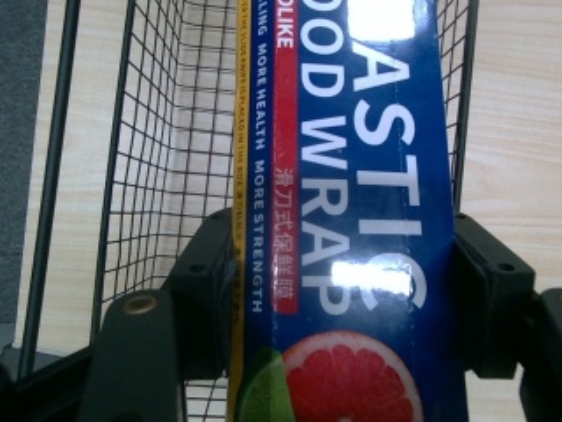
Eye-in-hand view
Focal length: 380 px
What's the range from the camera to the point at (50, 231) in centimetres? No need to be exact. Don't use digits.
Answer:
twelve centimetres
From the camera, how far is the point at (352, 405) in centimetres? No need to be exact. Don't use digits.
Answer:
seven centimetres
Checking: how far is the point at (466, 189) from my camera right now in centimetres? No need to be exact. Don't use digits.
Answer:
twenty-four centimetres
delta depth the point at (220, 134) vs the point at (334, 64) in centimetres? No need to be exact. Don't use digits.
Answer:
fifteen centimetres
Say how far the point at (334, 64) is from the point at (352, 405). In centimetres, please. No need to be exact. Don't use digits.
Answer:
seven centimetres
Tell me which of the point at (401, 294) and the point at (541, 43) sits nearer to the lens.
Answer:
the point at (401, 294)
